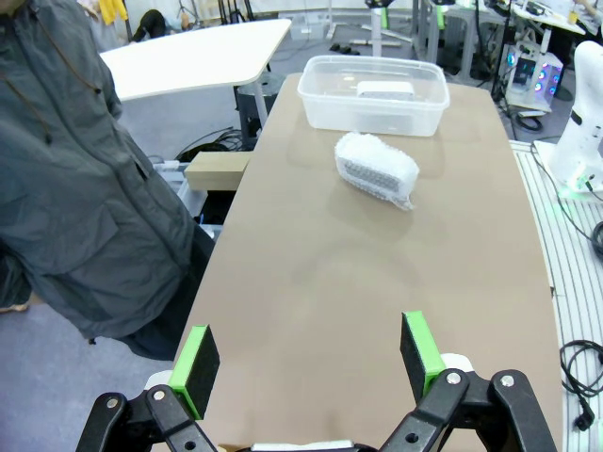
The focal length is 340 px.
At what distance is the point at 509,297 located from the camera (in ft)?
1.586

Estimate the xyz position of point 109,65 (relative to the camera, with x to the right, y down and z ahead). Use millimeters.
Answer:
(-891, -761, 1262)

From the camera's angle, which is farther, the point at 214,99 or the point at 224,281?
the point at 214,99

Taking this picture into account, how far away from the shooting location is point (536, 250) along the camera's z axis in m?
0.527

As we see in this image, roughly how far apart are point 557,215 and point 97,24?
3936 millimetres

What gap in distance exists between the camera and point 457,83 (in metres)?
2.253

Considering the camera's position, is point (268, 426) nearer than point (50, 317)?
Yes

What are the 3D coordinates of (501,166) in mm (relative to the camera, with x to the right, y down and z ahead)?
(433, -144, 659)

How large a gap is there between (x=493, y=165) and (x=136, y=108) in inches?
120.39

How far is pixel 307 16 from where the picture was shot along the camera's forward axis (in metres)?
3.223

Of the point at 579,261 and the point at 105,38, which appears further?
the point at 105,38

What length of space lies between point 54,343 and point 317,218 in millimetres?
1715

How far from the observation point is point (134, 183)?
0.536 m

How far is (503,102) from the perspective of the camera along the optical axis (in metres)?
2.203

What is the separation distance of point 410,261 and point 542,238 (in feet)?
1.400

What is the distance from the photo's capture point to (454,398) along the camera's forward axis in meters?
0.084

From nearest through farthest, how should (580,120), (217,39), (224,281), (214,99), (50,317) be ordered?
(224,281)
(580,120)
(217,39)
(50,317)
(214,99)

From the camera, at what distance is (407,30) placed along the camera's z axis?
3.212m

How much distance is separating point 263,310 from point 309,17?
144.65 inches

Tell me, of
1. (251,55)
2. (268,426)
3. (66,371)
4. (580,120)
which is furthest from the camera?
(66,371)

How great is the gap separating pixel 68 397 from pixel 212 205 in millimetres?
1273

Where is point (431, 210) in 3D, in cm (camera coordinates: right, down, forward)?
(23.5, -3.9, 60.2)

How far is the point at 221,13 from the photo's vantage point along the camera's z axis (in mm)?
3162
